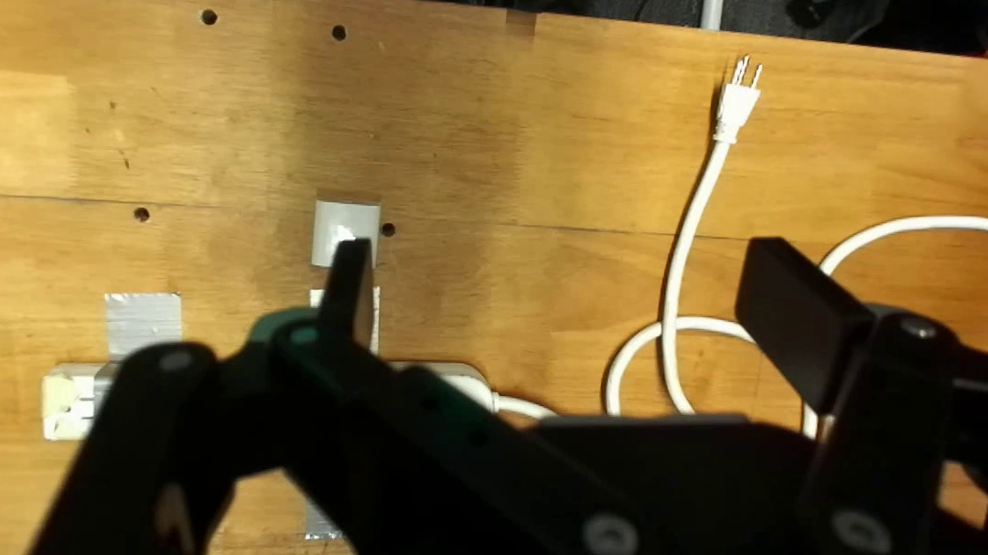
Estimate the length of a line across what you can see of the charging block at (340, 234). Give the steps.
Actual size ≈ 4.1 cm
Edges: (313, 233), (377, 237)
Size in the image = √((377 − 313)² + (237 − 233)²) = 64 px
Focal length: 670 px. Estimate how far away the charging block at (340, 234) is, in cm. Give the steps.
Depth = focal length × actual size ÷ size in the image = 670 × 4.1 ÷ 64 = 42.9 cm
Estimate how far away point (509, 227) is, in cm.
46.7
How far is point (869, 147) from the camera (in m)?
0.49
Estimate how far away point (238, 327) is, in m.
0.46
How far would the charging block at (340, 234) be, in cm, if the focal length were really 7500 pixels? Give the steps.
Depth = focal length × actual size ÷ size in the image = 7500 × 4.1 ÷ 64 = 480.5 cm
